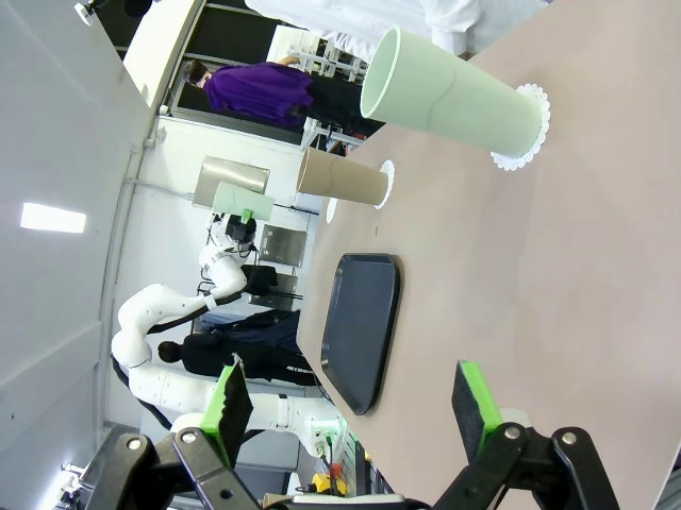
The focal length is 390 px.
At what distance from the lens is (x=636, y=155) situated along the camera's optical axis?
0.21m

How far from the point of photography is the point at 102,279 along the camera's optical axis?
148.88 inches

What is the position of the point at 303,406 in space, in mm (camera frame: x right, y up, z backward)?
(-116, -408, -1067)

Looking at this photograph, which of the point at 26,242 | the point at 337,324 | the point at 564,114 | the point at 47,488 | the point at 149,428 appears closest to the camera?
the point at 564,114

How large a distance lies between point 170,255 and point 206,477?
4591mm

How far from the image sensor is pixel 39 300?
240.8 cm

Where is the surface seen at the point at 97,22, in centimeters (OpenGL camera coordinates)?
(-196.2, 194.0, -216.7)

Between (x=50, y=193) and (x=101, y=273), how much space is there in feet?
5.23

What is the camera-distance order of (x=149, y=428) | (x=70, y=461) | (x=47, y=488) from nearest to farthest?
(x=47, y=488), (x=70, y=461), (x=149, y=428)

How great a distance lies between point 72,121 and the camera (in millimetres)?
2397

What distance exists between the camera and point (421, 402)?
0.44 meters

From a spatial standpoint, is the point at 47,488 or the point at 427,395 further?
the point at 47,488

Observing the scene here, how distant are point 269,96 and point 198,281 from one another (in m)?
2.65

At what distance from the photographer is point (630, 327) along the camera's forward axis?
20.1 centimetres

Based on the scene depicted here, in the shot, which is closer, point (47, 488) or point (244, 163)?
point (47, 488)

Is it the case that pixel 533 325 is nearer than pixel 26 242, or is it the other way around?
pixel 533 325

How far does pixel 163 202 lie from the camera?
4220 mm

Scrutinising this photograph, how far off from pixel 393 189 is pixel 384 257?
0.14m

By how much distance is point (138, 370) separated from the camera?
3.370 ft

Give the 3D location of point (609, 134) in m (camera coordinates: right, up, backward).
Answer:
(0.205, 0.102, -0.236)

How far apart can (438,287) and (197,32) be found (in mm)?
5225

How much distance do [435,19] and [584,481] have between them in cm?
77.7

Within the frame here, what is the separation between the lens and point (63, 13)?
1.66m
